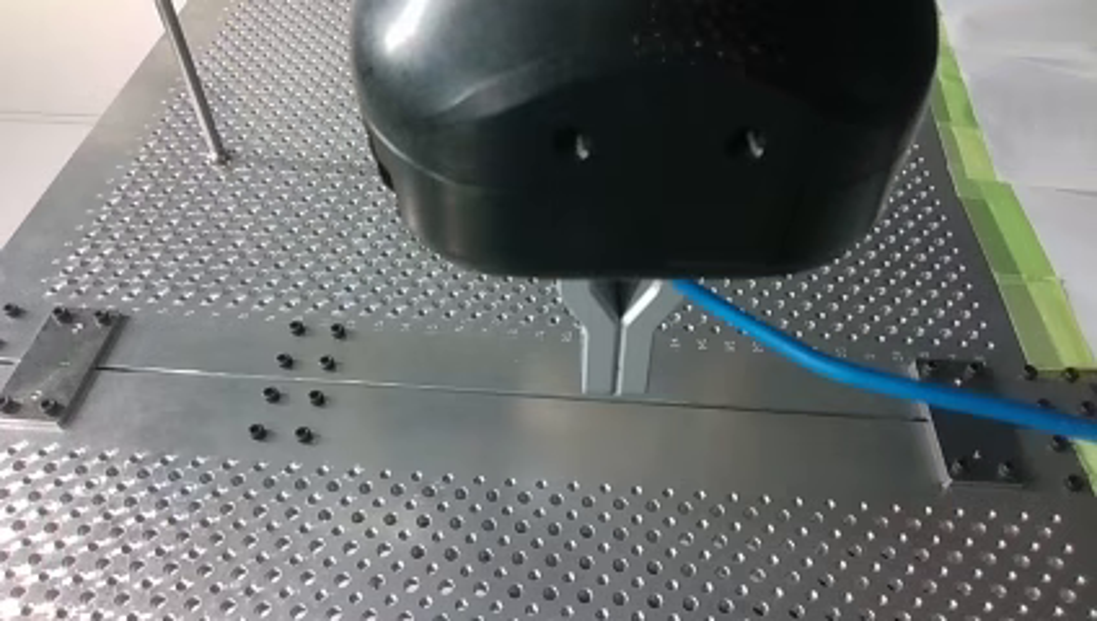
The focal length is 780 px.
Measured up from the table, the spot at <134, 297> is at 0.0 cm.
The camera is 44.0 cm above the table.
